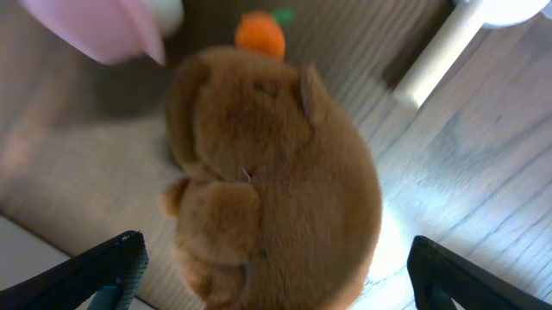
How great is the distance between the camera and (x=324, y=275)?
0.289ft

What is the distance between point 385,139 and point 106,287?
5.78 inches

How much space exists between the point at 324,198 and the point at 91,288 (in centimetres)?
6.9

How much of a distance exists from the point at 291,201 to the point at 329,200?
0.01 metres

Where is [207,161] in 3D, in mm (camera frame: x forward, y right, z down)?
(92, -22, 2)

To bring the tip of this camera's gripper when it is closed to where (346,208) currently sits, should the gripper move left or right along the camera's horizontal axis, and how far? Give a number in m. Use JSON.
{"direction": "right", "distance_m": 0.024}

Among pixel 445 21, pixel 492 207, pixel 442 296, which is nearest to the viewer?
pixel 442 296

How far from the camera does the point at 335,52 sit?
0.15 meters

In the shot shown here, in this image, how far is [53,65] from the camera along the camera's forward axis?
0.15 meters

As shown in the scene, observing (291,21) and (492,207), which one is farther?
(492,207)

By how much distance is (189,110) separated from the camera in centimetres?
9.4

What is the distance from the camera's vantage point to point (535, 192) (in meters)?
0.17

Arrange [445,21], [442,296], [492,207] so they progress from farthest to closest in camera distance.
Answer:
1. [492,207]
2. [445,21]
3. [442,296]

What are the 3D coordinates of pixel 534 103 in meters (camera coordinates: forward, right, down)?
(0.156, 0.147, -0.028)

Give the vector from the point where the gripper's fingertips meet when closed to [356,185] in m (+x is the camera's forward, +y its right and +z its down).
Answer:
(0.001, 0.029, -0.024)

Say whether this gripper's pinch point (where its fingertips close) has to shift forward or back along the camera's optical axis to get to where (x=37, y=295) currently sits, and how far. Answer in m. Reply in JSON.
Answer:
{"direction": "back", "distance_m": 0.036}

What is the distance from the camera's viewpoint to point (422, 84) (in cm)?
13.7

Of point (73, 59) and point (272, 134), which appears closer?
point (272, 134)

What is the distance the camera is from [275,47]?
0.384ft

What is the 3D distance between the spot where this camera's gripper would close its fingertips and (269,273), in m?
0.01

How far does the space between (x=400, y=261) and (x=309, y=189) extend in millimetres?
130

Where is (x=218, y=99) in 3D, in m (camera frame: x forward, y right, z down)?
(0.091, -0.018, -0.018)

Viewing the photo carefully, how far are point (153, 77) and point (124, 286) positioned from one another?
0.11m

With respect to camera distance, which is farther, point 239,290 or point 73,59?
point 73,59

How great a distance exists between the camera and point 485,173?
16.7 cm

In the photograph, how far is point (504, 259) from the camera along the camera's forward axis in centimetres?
18.2

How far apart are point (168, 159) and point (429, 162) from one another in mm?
154
